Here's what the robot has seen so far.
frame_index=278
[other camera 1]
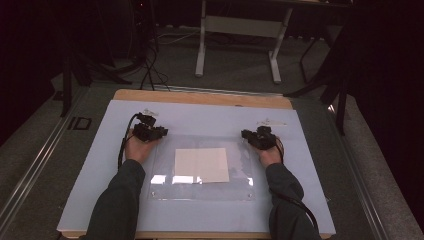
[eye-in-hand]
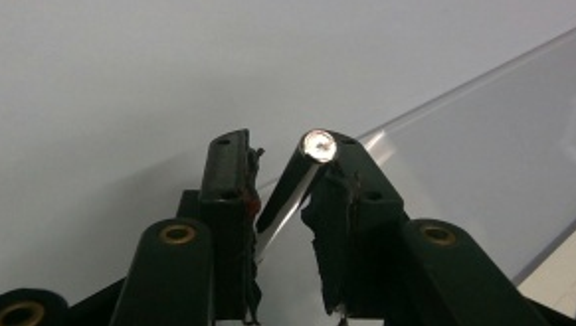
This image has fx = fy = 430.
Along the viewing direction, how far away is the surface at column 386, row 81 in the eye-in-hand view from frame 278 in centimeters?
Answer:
Close to 17.3cm.
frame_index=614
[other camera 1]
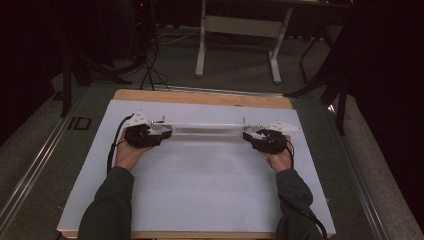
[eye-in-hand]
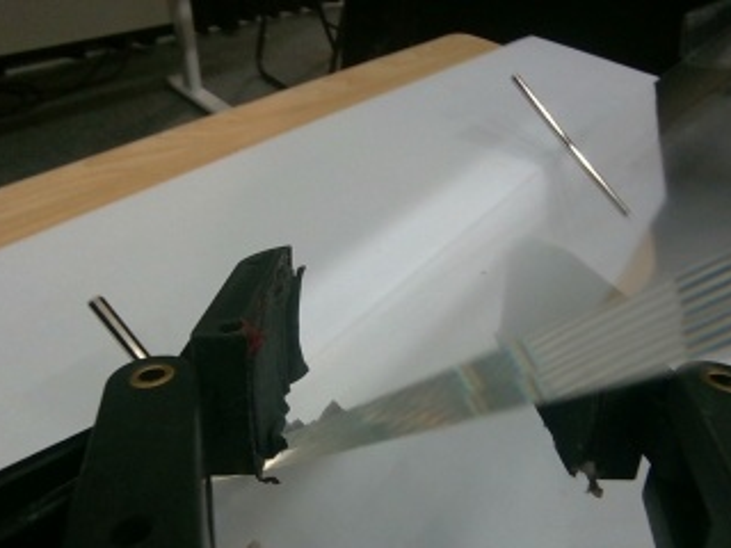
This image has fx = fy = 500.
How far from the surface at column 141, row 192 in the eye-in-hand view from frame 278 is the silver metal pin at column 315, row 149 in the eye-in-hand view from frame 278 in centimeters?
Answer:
6.7cm or so.
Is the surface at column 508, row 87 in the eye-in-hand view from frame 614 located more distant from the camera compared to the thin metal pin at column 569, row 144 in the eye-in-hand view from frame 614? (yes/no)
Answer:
yes
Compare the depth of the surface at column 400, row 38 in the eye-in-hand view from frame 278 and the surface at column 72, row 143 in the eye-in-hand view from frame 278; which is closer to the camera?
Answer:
The surface at column 72, row 143 in the eye-in-hand view from frame 278 is closest.
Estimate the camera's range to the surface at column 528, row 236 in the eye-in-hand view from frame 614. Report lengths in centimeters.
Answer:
Around 29.7cm.
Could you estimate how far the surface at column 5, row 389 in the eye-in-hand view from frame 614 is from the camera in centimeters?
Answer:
Estimated at 19.3cm.
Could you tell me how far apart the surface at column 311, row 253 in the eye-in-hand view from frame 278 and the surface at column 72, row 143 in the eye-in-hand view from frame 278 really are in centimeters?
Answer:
About 8.1cm, straight-line.
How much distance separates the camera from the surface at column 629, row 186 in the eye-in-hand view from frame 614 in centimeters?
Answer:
That's 35.1cm.
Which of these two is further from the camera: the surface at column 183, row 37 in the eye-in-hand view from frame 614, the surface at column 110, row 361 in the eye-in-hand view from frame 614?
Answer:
The surface at column 183, row 37 in the eye-in-hand view from frame 614.
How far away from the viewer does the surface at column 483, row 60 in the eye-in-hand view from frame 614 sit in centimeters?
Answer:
It's 50.7cm away.
